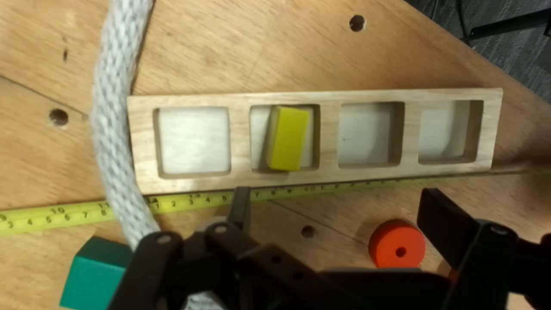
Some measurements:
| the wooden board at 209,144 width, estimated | 5 centimeters |
